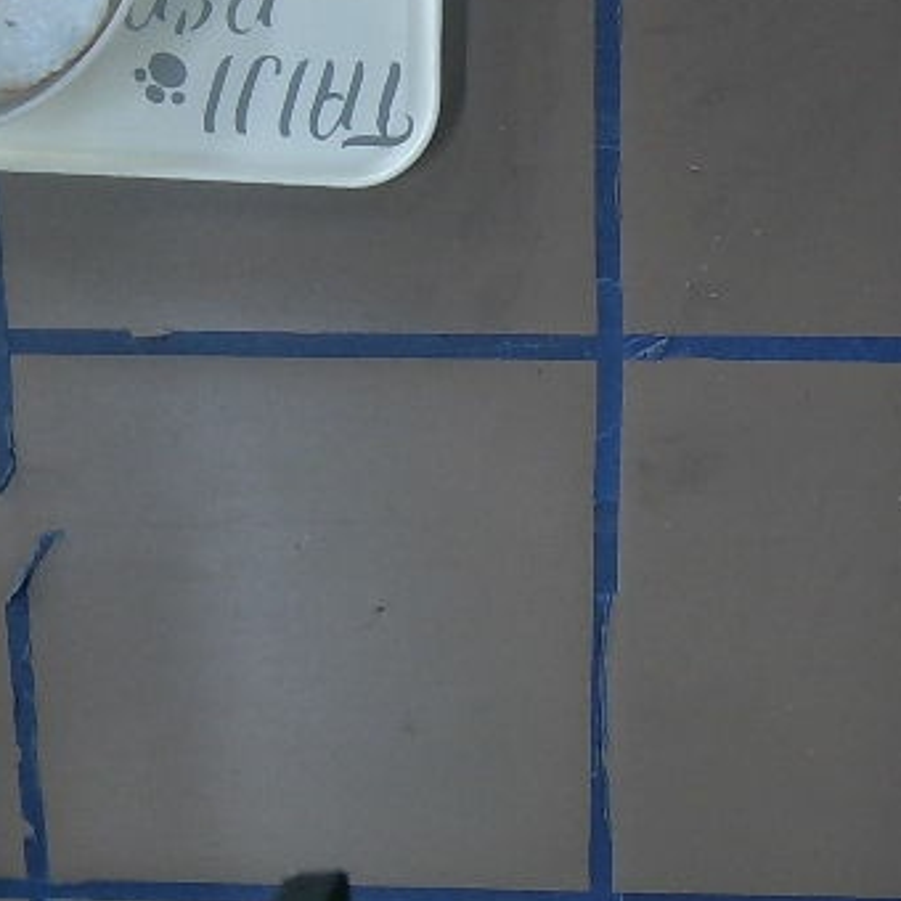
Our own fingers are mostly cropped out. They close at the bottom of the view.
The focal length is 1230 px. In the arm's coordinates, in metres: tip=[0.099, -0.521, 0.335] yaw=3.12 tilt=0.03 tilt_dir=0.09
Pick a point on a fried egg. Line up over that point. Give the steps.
Fried egg: at (30, 11)
Where the gripper would land: (685, 494)
Offset right in the picture ≈ -0.240 m
Offset up in the picture ≈ 0.191 m
Picture right, in the arm's axes = (cos(yaw), sin(yaw)) = (cos(3.12), sin(3.12)) = (-1.000, 0.022)
Picture up, in the arm's axes = (-sin(yaw), cos(yaw)) = (-0.022, -1.000)
Move = offset right × picture right + offset up × picture up = -0.240 × (-1.000, 0.022) + 0.191 × (-0.022, -1.000) = (0.236, -0.196) m
Target = tip + move = (0.099, -0.521) + (0.236, -0.196) = (0.335, -0.717) m
Distance to move = √(0.236² + (-0.196)²) = 0.307 m
Already lined up (within 0.02 m)? 0.307 ≥ 0.02, so no
